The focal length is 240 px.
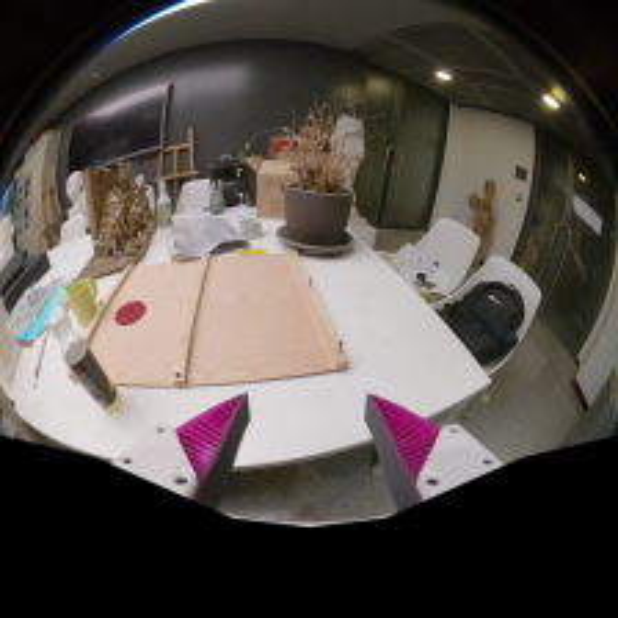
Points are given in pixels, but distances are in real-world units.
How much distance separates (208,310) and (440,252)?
1404 millimetres

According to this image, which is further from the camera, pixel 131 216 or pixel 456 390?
pixel 131 216

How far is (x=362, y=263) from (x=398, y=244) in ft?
8.670

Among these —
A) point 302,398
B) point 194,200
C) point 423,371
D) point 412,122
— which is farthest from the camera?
point 412,122

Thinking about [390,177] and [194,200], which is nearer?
[194,200]

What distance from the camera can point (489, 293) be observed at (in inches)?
33.72

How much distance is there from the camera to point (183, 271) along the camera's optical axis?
626 millimetres

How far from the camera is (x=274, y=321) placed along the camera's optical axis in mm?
495

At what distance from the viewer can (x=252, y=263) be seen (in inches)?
27.13

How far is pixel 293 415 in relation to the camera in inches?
13.15

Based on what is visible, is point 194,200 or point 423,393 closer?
point 423,393

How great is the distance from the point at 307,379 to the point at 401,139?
3.669 meters

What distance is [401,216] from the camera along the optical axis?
3507mm

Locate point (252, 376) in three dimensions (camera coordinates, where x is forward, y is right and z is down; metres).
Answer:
(0.379, -0.096, 0.113)

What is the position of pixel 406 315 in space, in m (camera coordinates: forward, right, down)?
(0.559, 0.236, 0.020)

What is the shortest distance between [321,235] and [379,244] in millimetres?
2478

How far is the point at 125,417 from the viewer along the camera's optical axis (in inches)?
10.51

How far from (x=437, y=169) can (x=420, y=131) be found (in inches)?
30.32

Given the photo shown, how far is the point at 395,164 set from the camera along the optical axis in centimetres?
290.3

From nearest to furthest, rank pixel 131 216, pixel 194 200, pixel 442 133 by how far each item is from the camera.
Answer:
pixel 131 216 → pixel 194 200 → pixel 442 133

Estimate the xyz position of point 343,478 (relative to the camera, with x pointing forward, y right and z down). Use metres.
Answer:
(0.960, 0.163, 0.845)

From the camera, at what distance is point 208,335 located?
0.442 m

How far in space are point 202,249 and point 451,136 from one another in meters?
4.343
